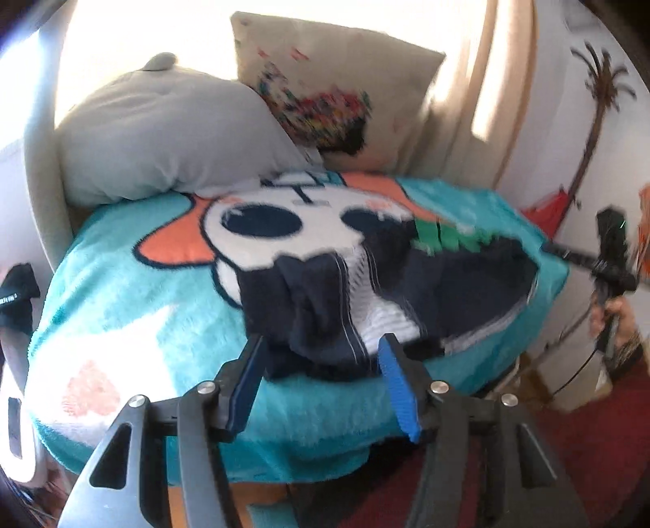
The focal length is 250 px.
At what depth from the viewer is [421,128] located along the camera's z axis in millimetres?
506

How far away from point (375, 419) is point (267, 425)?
3.59 inches

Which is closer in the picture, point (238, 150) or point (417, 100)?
point (238, 150)

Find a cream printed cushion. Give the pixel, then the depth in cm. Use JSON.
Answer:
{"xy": [325, 81], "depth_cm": 30.1}

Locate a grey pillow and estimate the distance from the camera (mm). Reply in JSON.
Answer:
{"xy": [171, 134], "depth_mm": 241}

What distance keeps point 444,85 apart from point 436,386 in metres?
0.673

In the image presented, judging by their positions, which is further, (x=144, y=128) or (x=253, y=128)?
(x=253, y=128)

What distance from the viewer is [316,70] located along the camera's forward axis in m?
0.283

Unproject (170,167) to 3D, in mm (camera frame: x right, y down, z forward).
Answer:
(-205, -140, 267)

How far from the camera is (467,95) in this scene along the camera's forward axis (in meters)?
0.452

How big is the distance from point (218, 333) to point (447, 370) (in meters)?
0.206

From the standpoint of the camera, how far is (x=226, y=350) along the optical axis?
167 mm

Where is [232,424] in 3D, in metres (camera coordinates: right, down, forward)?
(-0.027, 0.045, 0.061)

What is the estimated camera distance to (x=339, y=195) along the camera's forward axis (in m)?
0.396

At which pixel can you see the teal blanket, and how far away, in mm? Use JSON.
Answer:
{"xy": [122, 325], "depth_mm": 152}

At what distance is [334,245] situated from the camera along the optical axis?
0.941ft

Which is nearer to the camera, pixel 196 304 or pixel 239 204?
pixel 196 304

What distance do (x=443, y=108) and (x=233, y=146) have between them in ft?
1.728

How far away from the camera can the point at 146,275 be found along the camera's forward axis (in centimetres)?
19.1

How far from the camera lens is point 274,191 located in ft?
1.215

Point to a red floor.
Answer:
(589, 447)
